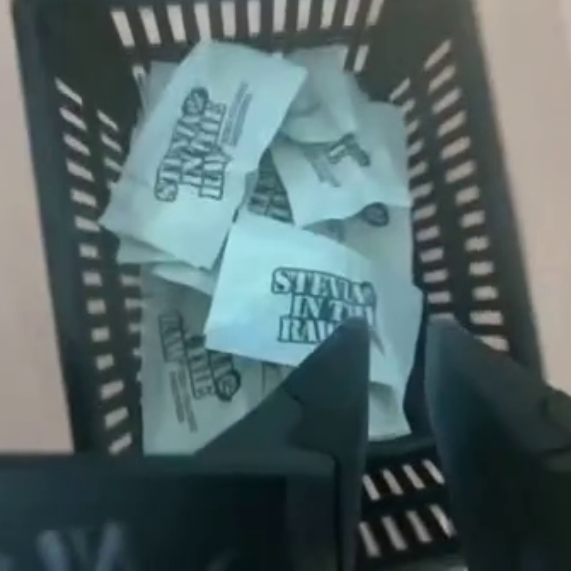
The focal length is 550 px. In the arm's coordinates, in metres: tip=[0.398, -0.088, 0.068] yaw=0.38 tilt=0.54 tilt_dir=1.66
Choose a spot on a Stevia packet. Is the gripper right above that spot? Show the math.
Stevia packet: at (294, 312)
Where the gripper would land: (364, 355)
Gap right in the picture ≈ -0.018 m
Gap up in the picture ≈ 0.011 m
Picture right, in the arm's axes = (cos(yaw), sin(yaw)) = (cos(0.38), sin(0.38)) = (0.929, 0.371)
Picture up, in the arm's axes = (-sin(yaw), cos(yaw)) = (-0.371, 0.929)
Move = gap right × picture right + gap up × picture up = -0.018 × (0.929, 0.371) + 0.011 × (-0.371, 0.929) = (-0.021, 0.004) m
New position = tip + move = (0.398, -0.088) + (-0.021, 0.004) = (0.377, -0.084) m
Length of the move = √((-0.021)² + 0.004²) = 0.021 m
Lined up (within 0.02 m)? 0.021 ≥ 0.02, so no
